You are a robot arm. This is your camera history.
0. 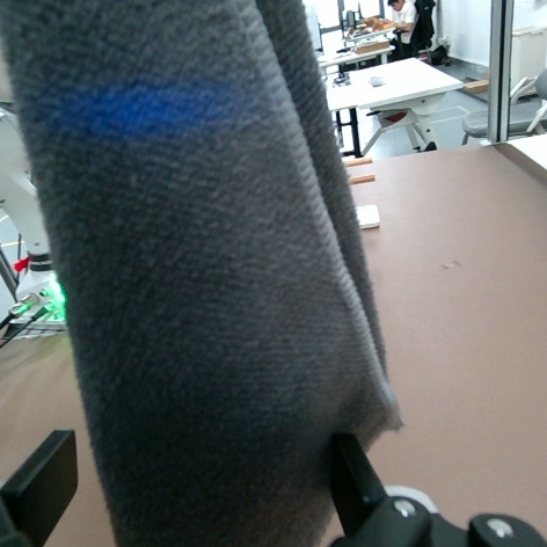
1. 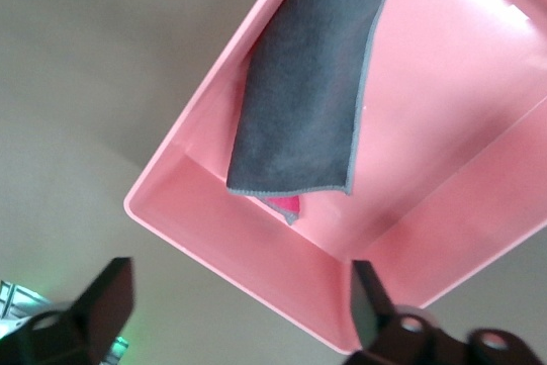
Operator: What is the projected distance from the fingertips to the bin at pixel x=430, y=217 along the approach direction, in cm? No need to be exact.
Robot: 18
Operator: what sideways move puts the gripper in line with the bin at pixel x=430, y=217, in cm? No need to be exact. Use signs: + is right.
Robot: 16
